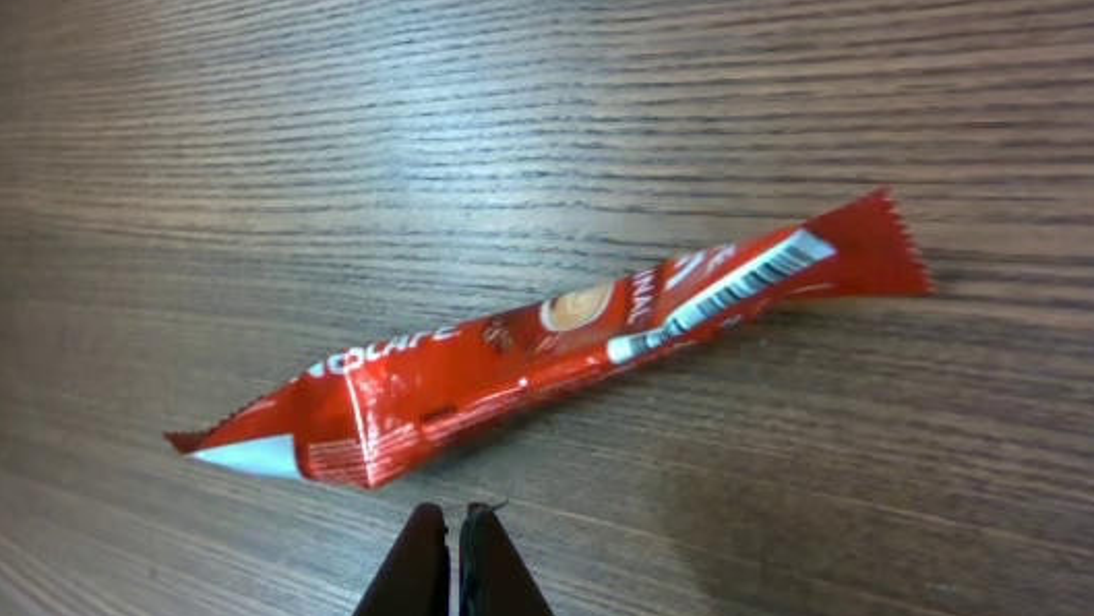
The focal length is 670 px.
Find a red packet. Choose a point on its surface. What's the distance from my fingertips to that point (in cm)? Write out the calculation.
Where the fingertips would meet: pixel (451, 535), depth ≈ 9.5 cm
Red packet: pixel (402, 393), depth ≈ 13.5 cm
Ahead = object depth - fingertip depth = 13.5 - 9.5 = 4.0 cm
Right of the fingertips ≈ -1.0 cm
Down from the fingertips ≈ -1.4 cm
Total distance = sqrt(ahead^2 + right^2 + down^2) = sqrt(4.0^2 + (-1.0)^2 + (-1.4)^2) = 4.4 cm
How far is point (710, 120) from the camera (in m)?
0.118
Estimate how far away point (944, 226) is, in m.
0.101
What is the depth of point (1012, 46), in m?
0.096
